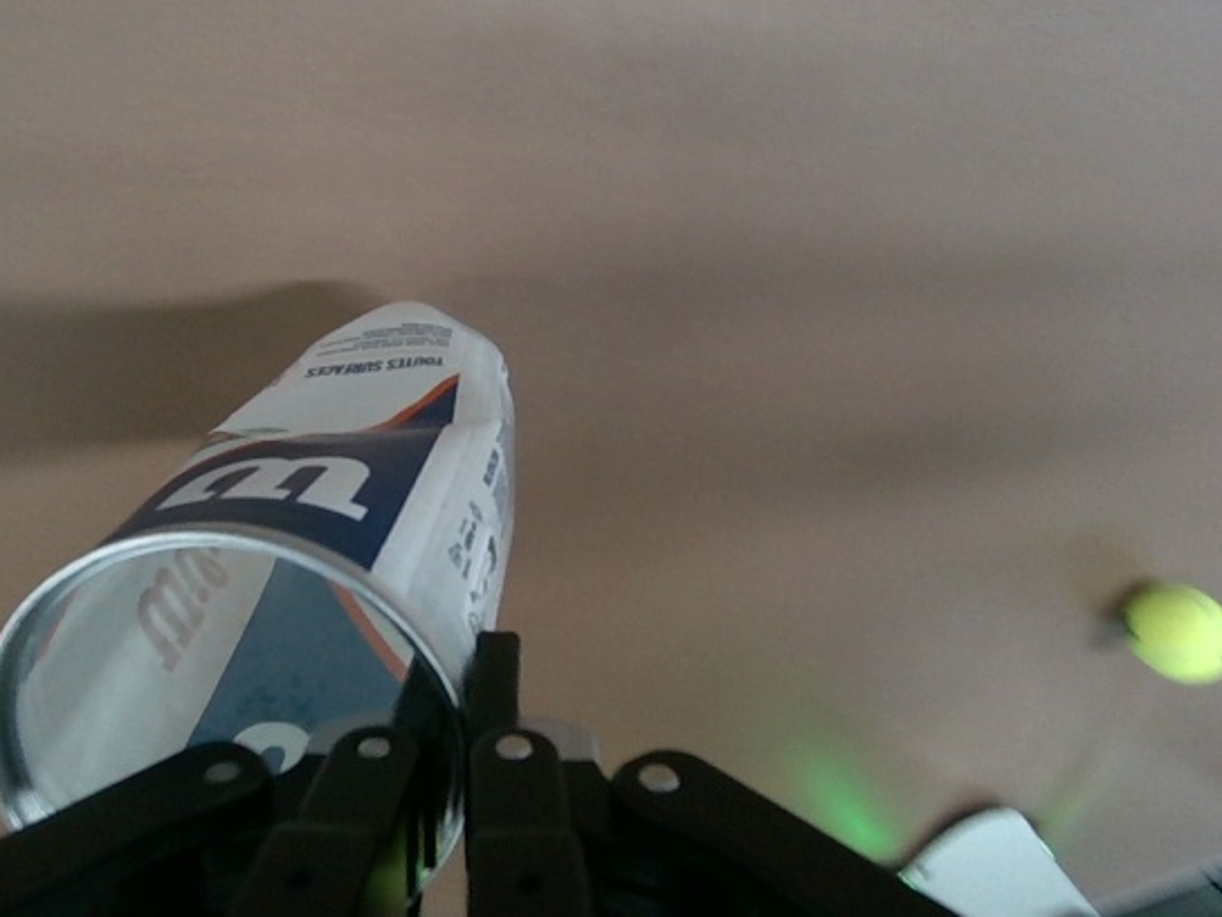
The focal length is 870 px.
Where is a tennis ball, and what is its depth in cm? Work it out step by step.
Position in the image: (1180, 630)
Edges: (1178, 585), (1178, 682)
Span in the image = 682 - 585 = 97 px
Physical span ≈ 7.3 cm
Distance from the camera = focal length * physical span / span in the image = 870 * 7.3 / 97 = 65.5 cm
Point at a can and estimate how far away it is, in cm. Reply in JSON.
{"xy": [297, 596], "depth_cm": 20.5}
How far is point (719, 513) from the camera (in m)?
0.470
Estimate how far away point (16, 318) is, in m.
0.307
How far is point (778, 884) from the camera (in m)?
0.093
